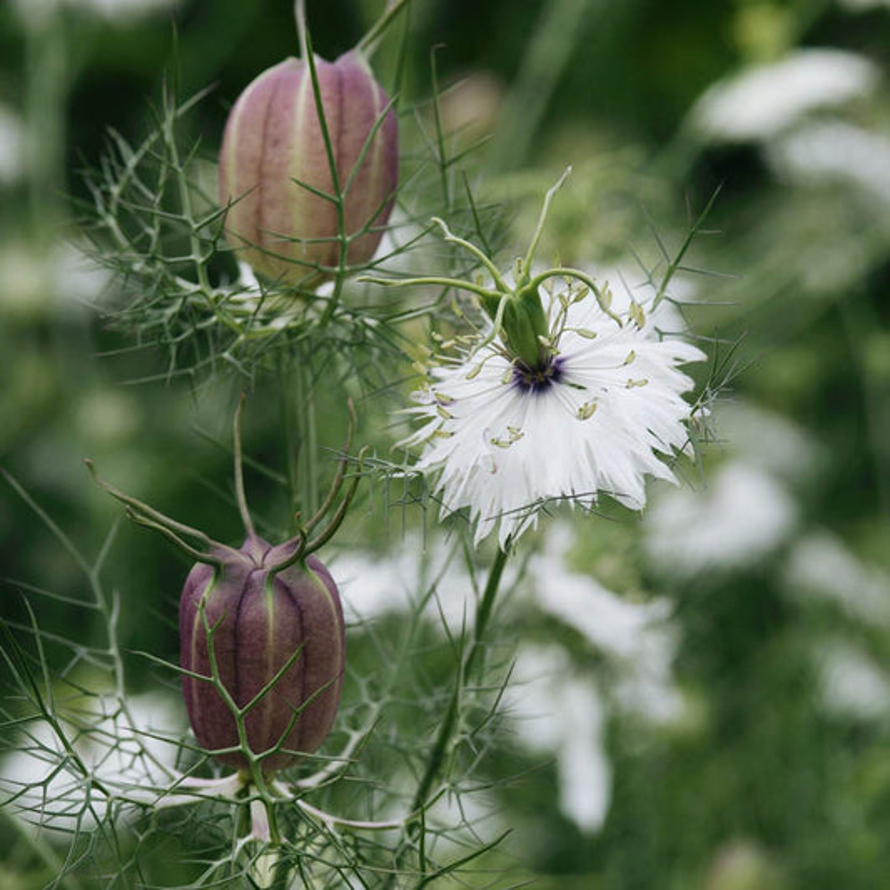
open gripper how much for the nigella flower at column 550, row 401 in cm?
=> 3.6
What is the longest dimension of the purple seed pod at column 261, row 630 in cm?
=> 4.4
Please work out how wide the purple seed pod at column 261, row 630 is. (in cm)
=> 2.0
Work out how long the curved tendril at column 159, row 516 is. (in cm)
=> 2.2
